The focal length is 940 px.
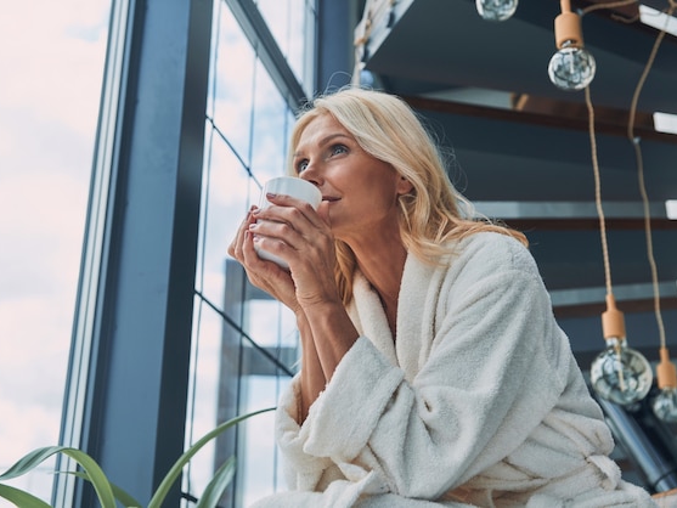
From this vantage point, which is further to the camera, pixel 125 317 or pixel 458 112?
pixel 458 112

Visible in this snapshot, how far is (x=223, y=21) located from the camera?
343 cm

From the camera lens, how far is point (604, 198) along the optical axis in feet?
16.3

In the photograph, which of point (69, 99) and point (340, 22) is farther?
point (340, 22)

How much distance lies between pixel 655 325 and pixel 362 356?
16.6 ft

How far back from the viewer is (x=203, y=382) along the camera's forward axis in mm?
2853

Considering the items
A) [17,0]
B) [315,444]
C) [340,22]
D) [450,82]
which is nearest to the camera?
[315,444]

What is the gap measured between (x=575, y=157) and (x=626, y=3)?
1190mm

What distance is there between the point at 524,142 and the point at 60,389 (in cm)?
296

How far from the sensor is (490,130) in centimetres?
461

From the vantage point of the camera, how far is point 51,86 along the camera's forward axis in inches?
94.1

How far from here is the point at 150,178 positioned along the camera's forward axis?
105 inches

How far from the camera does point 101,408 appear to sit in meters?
2.46

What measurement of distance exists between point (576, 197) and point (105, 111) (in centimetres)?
297

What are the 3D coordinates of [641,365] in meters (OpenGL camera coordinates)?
(1.04, -0.38, -3.27)

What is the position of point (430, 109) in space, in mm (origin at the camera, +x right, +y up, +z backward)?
(438, 683, -4484)

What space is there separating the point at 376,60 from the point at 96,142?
1.76 m

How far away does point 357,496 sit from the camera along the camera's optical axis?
1064 mm

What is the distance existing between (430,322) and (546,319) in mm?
169

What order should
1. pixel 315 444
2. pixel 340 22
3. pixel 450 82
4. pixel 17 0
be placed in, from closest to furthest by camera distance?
pixel 315 444, pixel 17 0, pixel 450 82, pixel 340 22

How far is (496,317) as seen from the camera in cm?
126

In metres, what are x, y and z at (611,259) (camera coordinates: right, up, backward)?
(1.49, -0.03, -5.18)

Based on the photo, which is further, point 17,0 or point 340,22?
point 340,22
